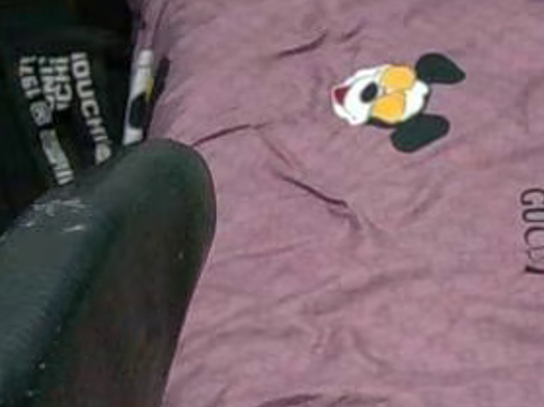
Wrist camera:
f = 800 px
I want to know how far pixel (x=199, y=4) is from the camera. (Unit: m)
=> Around 0.891 meters
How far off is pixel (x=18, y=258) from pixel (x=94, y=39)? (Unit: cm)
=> Around 102.5 centimeters
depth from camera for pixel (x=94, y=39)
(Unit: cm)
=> Around 105.5 centimeters
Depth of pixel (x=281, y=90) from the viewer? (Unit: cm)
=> Around 76.8 centimeters
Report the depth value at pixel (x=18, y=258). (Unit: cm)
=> Around 7.3 centimeters
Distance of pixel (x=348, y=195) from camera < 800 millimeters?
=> Yes
